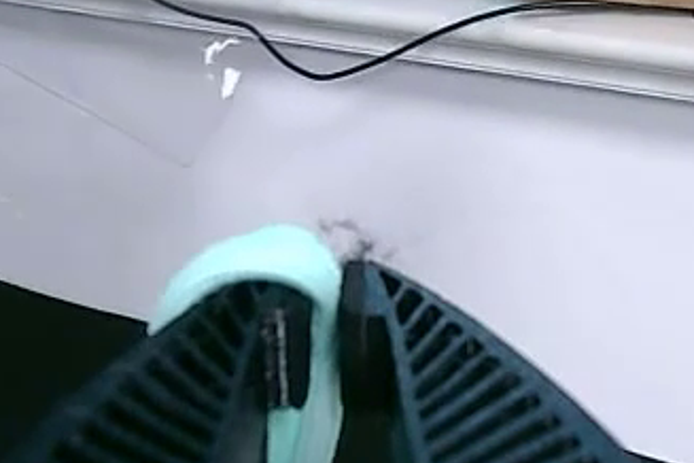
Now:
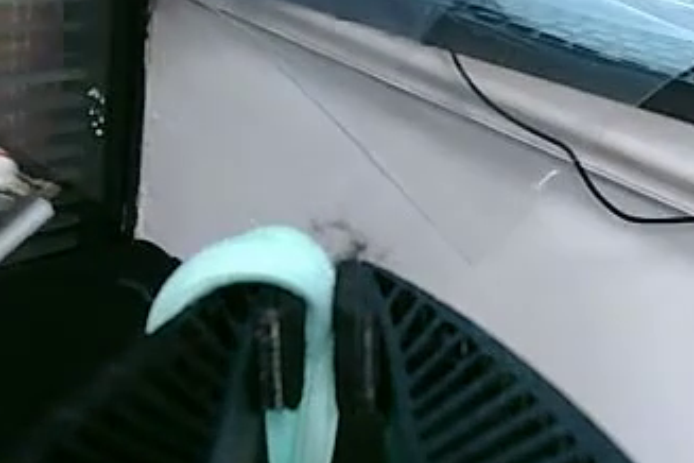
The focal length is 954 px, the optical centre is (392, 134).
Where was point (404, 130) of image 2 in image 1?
[100, 54]
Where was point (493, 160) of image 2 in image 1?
[194, 58]
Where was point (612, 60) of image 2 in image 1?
out of view
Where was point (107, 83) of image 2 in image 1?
out of view
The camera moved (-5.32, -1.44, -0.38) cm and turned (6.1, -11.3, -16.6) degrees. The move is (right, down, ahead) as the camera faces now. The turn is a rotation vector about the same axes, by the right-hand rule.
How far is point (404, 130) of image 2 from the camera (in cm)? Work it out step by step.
Match in image 1: (100, 54)
Lens distortion: small
Corrected for the turn = (100, 54) rotated by (-6.1, 11.3, 16.6) degrees = (314, 106)
Shift in x = 314 - 404 = -90 px
Pixels from centre = 314 - 392 = -78 px
Depth = (focal length * move right - pixels from centre * move ahead) / shift = (954 * (-5.32) - (-78) * (-0.38)) / (-90) = (-5075.28 - 29.64) / (-90) = -5104.92 / (-90) = 56.7 cm
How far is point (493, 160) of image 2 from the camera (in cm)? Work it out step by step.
Match in image 1: (194, 58)
Lens distortion: small
Corrected for the turn = (194, 58) rotated by (-6.1, 11.3, 16.6) degrees = (398, 134)
Shift in x = 398 - 493 = -95 px
Pixels from centre = 398 - 392 = 6 px
Depth = (focal length * move right - pixels from centre * move ahead) / shift = (954 * (-5.32) - 6 * (-0.38)) / (-95) = (-5075.28 - (-2.28)) / (-95) = -5073 / (-95) = 53.4 cm
